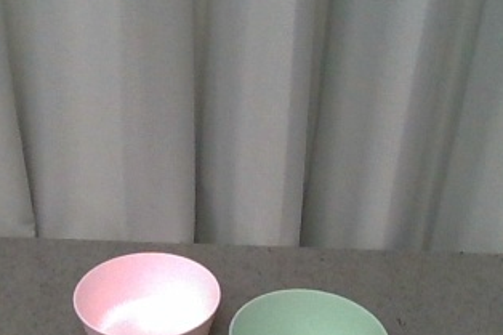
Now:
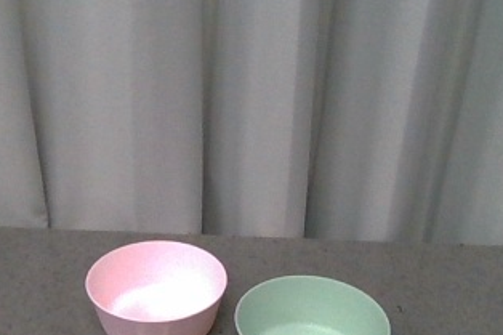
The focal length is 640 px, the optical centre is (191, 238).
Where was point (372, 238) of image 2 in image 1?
[370, 246]
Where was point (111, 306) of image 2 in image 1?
[99, 323]
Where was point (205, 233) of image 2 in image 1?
[198, 241]
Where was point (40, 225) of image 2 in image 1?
[27, 234]
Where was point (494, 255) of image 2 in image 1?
[495, 264]
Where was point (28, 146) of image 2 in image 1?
[13, 153]
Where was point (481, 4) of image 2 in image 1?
[482, 5]
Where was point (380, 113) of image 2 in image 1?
[378, 117]
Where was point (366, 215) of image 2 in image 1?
[363, 222]
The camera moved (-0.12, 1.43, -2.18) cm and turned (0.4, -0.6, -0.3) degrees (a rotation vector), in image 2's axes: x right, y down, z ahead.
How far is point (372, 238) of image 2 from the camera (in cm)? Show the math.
Match in image 1: (370, 246)
Lens distortion: small
Without the rotation = (370, 246) rotated by (-0.4, 0.6, 0.3) degrees = (377, 251)
Disparity in y = 251 - 238 = 13 px
Pixels from centre = 251 - 238 = 13 px
Depth = (focal length · move down - pixels from centre · move ahead) / disparity = (640 · 1.43 - 13 · (-2.18)) / 13 = (915.2 - (-28.34)) / 13 = 943.54 / 13 = 72.6 cm
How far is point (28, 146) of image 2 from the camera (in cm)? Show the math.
Match in image 1: (13, 153)
Lens distortion: small
Without the rotation = (13, 153) rotated by (-0.4, 0.6, 0.3) degrees = (21, 157)
Disparity in y = 157 - 146 = 11 px
Pixels from centre = 157 - 238 = -81 px
Depth = (focal length · move down - pixels from centre · move ahead) / disparity = (640 · 1.43 - (-81) · (-2.18)) / 11 = (915.2 - 176.58) / 11 = 738.62 / 11 = 67.1 cm
